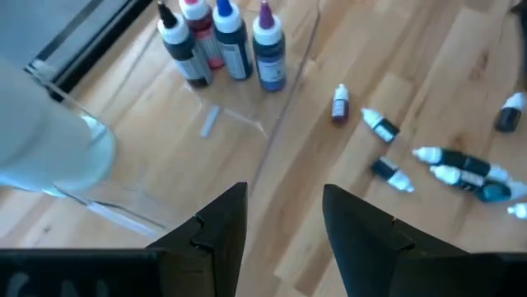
To open up the sideways distance to the blue-tipped bottle @ [229, 24], should the arm shift right or left as seen by the wrist camera?
Answer: Right
From the camera's view, if the gripper moved a little rightward, would the space between it and the red-labelled bottle @ [198, 25] get larger or smaller?
Answer: Larger
